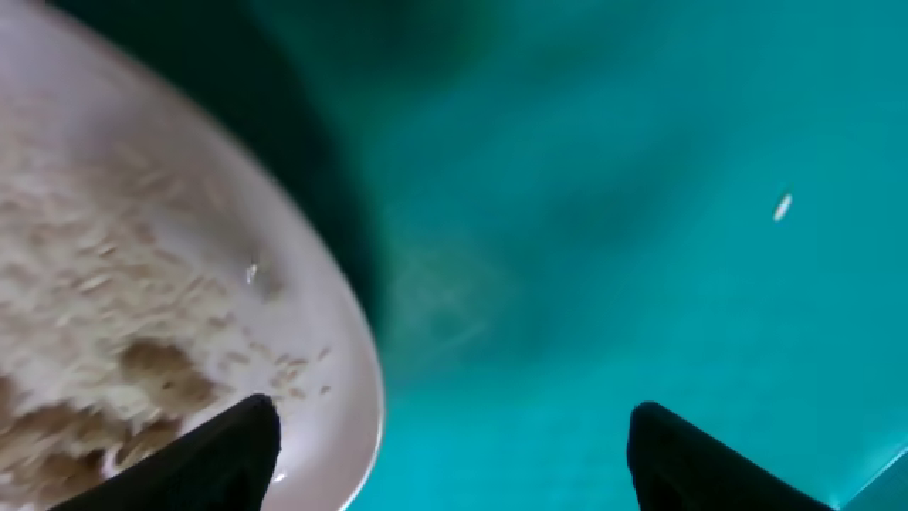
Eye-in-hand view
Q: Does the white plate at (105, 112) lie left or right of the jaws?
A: left
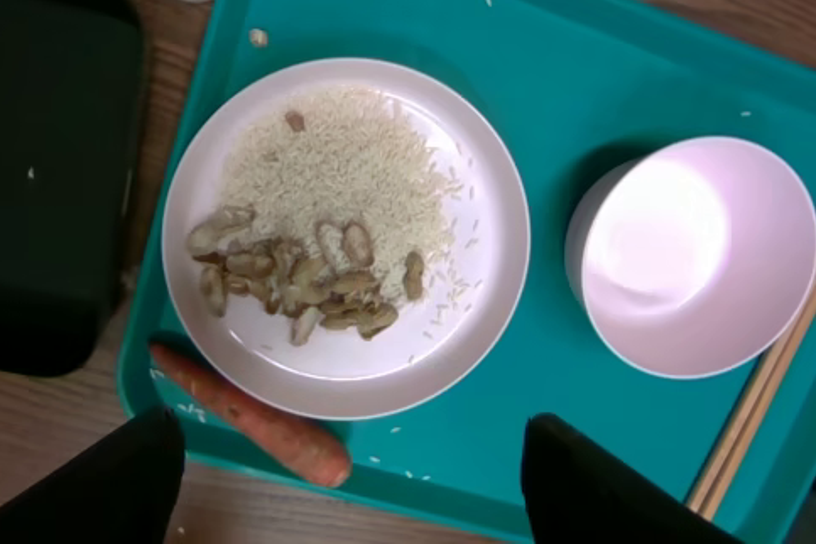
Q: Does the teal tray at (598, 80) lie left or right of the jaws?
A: right
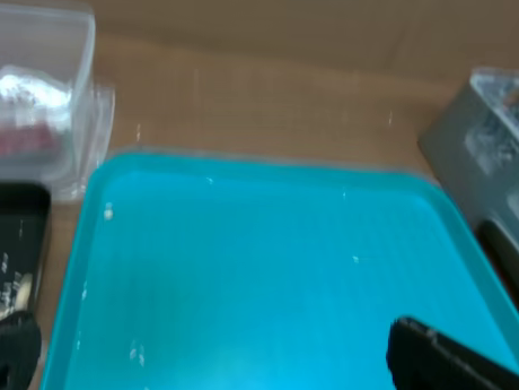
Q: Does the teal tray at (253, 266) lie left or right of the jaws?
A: right
